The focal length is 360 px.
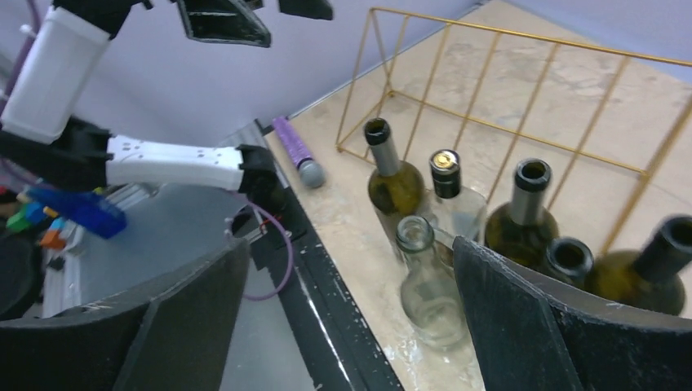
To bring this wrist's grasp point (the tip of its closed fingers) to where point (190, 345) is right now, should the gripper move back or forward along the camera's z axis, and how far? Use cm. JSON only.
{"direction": "back", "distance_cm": 5.7}

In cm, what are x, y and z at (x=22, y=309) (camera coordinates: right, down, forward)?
(-95.6, 31.5, 101.4)

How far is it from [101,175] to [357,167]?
0.437 m

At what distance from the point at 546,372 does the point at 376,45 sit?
3.122 ft

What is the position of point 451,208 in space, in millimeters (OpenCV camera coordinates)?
(106, 8, 379)

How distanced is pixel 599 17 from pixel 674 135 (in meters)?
0.328

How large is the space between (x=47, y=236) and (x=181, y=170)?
0.562 metres

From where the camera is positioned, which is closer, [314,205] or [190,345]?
[190,345]

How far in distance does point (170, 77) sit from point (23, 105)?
0.365m

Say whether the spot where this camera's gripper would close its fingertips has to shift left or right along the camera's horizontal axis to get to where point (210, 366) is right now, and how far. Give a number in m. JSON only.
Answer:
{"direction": "left", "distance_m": 0.040}

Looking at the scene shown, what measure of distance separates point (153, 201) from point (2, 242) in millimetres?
716

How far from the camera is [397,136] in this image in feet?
2.458

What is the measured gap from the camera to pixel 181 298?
91mm

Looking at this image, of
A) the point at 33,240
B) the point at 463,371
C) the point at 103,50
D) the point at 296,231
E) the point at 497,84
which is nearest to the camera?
the point at 103,50

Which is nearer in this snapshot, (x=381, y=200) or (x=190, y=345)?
(x=190, y=345)

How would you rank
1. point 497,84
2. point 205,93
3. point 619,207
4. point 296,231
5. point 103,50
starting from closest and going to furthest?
point 103,50 → point 619,207 → point 296,231 → point 497,84 → point 205,93

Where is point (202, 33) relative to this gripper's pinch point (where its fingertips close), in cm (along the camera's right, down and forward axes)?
(-13.4, -17.8, 17.1)

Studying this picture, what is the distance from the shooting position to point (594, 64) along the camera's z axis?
2.303ft

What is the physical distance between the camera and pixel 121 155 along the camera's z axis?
0.515 metres

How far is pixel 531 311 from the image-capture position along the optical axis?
8.3 centimetres

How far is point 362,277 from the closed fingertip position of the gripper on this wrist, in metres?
0.462

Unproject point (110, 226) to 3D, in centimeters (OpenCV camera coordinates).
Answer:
(-55.5, 5.9, 80.4)

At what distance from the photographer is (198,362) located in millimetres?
97

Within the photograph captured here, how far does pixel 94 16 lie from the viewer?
0.372 meters

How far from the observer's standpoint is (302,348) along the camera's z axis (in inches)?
21.83

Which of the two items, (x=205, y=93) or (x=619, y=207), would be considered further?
(x=205, y=93)

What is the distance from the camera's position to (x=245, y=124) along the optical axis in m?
0.901
